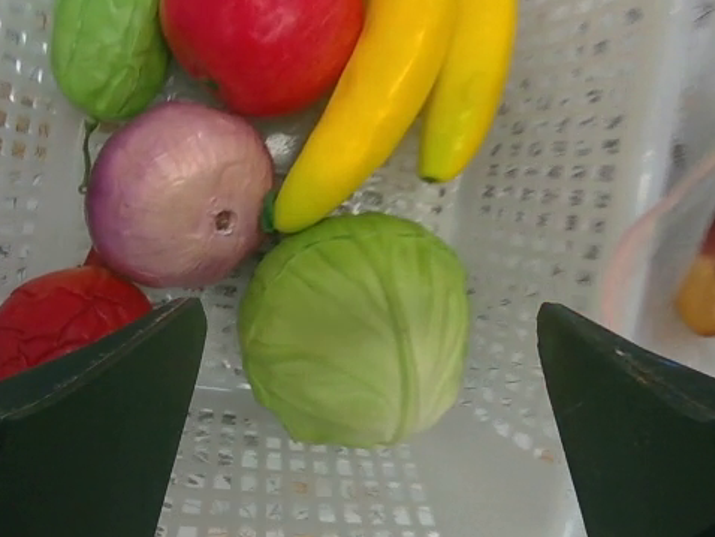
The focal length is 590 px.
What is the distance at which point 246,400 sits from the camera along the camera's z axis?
27.3 centimetres

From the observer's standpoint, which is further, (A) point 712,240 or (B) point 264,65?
(A) point 712,240

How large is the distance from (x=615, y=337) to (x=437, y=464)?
15.8cm

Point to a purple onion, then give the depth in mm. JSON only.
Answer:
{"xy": [177, 195], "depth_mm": 214}

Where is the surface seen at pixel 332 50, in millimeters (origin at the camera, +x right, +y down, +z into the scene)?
(-9, -82, 217)

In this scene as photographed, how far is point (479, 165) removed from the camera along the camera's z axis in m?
0.296

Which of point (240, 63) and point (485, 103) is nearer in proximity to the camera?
point (240, 63)

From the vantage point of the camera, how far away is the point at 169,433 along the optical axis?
0.429 ft

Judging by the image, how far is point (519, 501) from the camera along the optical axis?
24.1 cm

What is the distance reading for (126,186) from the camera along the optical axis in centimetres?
21.0

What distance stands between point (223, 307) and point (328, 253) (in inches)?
3.44

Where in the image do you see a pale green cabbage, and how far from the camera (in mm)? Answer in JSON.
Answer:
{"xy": [353, 325], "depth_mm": 213}

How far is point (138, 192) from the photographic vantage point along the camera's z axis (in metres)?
0.210

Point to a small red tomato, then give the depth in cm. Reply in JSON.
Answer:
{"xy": [51, 320], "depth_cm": 21.3}

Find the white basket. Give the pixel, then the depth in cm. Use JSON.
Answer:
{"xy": [579, 105], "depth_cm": 23.9}

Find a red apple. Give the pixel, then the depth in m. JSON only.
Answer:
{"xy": [262, 8], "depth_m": 0.202}

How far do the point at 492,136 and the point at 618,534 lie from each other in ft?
0.724

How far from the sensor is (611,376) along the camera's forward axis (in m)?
0.103

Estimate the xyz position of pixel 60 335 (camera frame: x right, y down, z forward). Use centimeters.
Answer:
(-10.6, 2.4, 21.2)

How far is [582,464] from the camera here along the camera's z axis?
0.118 m

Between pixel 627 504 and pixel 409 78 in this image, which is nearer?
pixel 627 504

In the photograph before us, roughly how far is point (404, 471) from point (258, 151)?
0.144m
